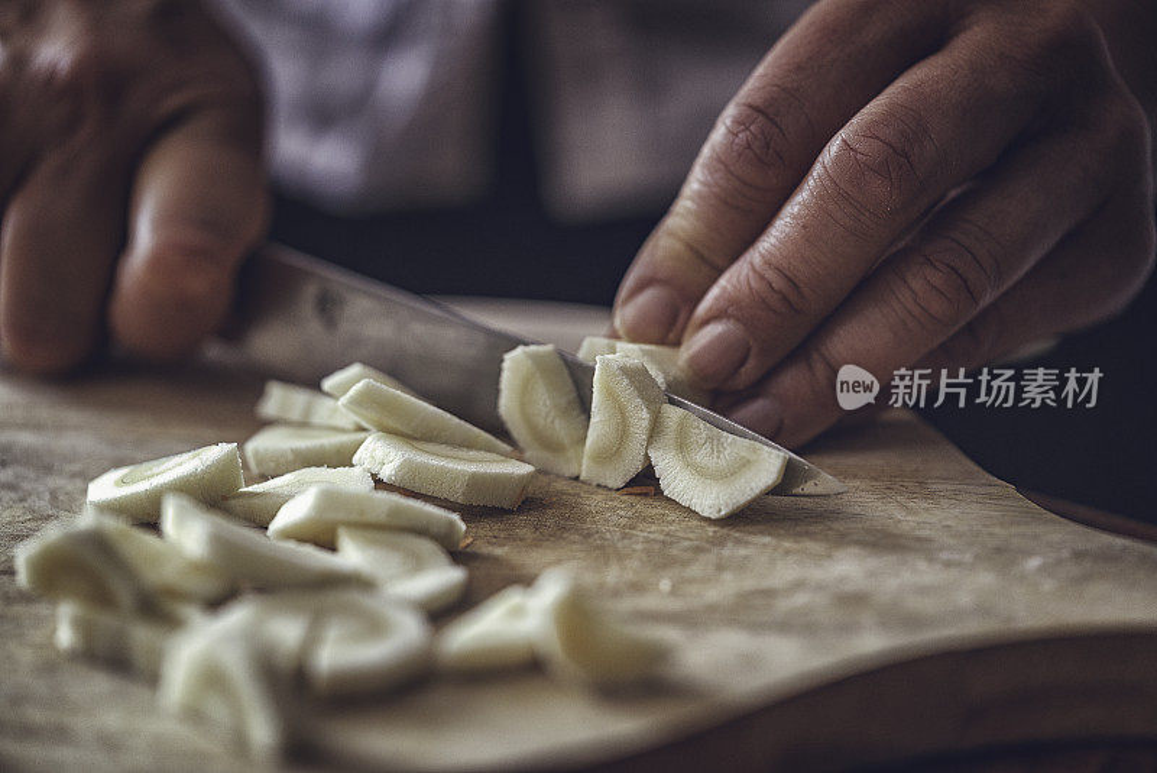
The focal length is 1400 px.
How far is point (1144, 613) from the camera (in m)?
0.235
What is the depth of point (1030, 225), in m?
0.295
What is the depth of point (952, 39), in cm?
29.6
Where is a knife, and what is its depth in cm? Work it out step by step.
Pixel: (411, 345)
Endpoints: (242, 293), (845, 488)
Size in the image = √((845 − 242)² + (488 − 293)²) = 634 px
True size ≈ 15.5 cm
Depth = focal length × true size ÷ size in the image = 1400 × 15.5 ÷ 634 = 34.2 cm
